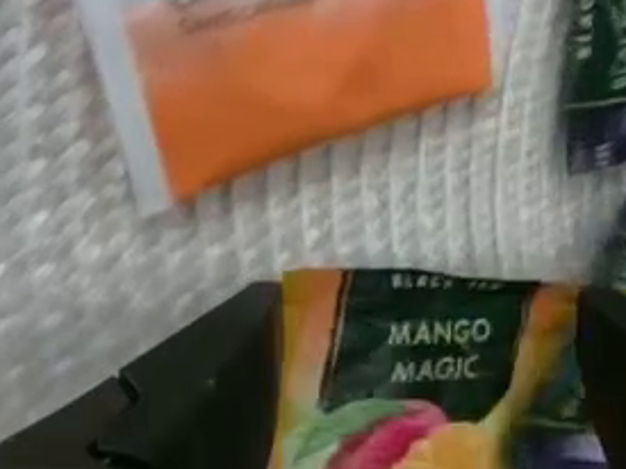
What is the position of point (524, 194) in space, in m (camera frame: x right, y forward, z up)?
(0.039, 0.132, 0.007)

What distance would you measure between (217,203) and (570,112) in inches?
2.64

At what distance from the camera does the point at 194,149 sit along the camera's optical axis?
100mm

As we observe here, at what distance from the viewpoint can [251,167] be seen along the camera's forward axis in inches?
4.10

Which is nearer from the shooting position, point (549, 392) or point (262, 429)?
point (262, 429)

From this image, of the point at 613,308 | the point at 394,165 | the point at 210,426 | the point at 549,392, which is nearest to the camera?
the point at 210,426

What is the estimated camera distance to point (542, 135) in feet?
0.42

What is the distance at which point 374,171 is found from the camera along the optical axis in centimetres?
11.5

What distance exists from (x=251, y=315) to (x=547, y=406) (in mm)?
74

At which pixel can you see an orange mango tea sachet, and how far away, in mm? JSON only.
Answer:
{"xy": [408, 442], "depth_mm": 128}

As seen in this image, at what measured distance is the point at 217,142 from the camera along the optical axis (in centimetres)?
10.0

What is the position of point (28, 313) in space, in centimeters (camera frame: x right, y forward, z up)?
(-3.5, 9.7, -1.0)

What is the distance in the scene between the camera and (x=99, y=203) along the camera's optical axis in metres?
0.10

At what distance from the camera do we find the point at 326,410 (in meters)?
0.12

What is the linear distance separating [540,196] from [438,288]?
0.097 feet

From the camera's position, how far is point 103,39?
0.297ft
